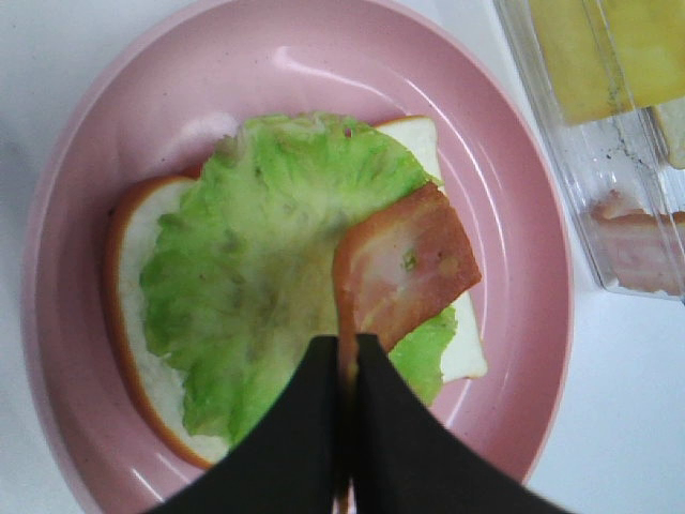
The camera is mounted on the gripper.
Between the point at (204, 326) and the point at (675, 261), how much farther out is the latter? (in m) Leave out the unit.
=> 0.100
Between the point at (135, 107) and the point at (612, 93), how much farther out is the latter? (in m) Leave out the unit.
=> 0.082
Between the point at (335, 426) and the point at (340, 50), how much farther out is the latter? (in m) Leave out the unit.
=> 0.107
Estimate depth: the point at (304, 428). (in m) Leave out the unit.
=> 0.080
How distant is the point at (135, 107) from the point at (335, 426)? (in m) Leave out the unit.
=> 0.115
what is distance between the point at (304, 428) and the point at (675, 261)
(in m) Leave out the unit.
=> 0.238
